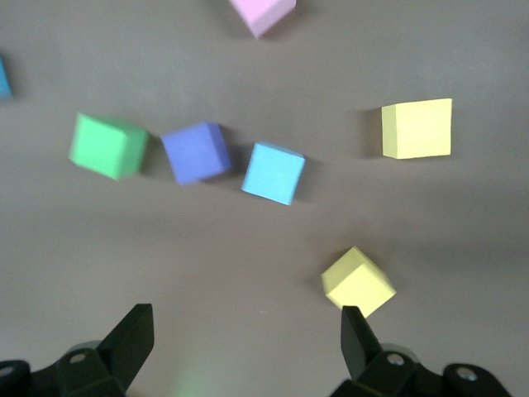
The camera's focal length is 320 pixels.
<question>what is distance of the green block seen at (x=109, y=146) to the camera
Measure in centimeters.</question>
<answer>About 39 cm from the camera.</answer>
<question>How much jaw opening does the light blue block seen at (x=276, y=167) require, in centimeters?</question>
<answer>roughly 6 cm</answer>
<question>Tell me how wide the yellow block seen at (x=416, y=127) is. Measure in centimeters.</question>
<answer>Maybe 8 cm.</answer>
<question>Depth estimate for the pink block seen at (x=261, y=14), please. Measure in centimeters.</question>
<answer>The pink block seen at (x=261, y=14) sits about 35 cm away.</answer>
